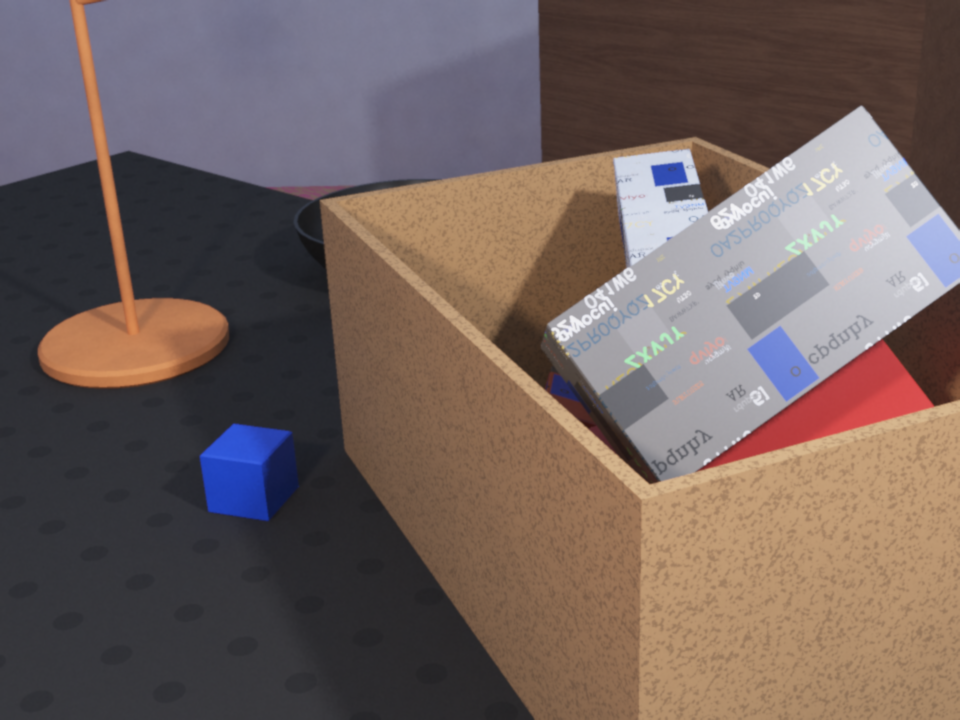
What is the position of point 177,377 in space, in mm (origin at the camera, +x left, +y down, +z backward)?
(223, 13, -938)

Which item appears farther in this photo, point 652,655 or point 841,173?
point 841,173

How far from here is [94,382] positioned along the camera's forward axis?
922mm

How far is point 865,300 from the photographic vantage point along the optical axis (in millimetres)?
550

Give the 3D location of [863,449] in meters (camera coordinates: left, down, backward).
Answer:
(-0.142, 0.033, -0.471)

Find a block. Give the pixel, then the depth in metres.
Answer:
(249, 472), 0.741 metres

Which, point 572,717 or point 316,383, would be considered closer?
point 572,717

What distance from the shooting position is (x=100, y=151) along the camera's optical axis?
3.006 ft

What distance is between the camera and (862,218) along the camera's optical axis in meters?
0.56

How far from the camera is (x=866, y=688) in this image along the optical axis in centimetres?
52.6

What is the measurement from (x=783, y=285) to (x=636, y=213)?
0.17 m

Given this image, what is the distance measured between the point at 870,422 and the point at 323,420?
15.79 inches

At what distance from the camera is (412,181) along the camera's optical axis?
1.17 meters

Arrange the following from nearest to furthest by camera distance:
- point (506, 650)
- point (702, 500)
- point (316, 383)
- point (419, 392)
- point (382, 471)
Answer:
point (702, 500) → point (506, 650) → point (419, 392) → point (382, 471) → point (316, 383)

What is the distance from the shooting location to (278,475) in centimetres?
75.8

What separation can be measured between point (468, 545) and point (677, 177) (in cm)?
25.5

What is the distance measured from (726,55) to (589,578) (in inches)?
47.09

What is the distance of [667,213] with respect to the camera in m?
0.70
